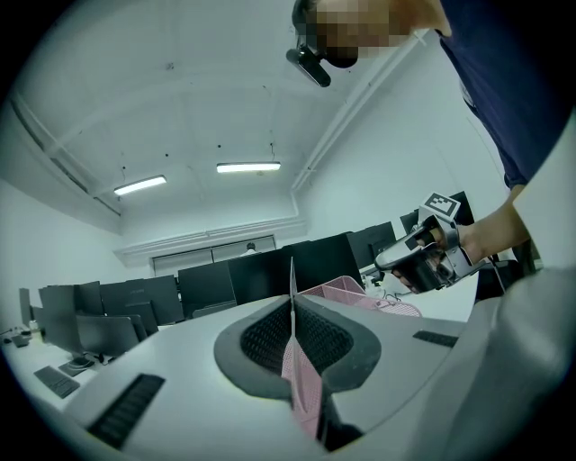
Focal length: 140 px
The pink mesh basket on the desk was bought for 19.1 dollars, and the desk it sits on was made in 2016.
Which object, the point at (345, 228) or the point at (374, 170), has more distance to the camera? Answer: point at (345, 228)
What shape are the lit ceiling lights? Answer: Long, thin rectangles
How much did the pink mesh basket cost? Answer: 19.1 dollars
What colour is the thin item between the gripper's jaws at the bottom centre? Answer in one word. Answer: Pink
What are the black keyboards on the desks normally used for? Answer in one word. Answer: Typing
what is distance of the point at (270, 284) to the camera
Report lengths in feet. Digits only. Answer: 1.5
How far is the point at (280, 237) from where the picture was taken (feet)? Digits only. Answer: 12.2
